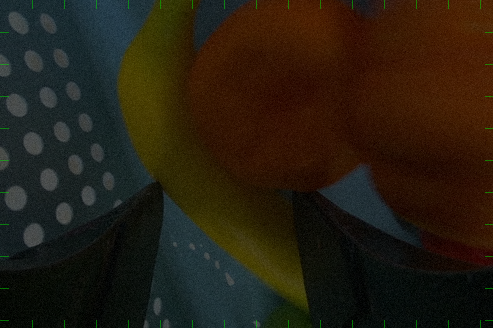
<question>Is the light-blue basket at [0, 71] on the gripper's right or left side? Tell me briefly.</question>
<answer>The answer is left.</answer>
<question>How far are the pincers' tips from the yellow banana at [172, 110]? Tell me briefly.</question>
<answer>Close to 4.4cm.</answer>
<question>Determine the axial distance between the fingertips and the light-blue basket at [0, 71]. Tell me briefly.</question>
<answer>About 1.5cm.</answer>
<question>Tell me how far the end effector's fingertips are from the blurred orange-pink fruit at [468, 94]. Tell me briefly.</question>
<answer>10.5cm from the fingertips.</answer>
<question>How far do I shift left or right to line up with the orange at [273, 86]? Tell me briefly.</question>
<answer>Something like 1.5cm right.</answer>
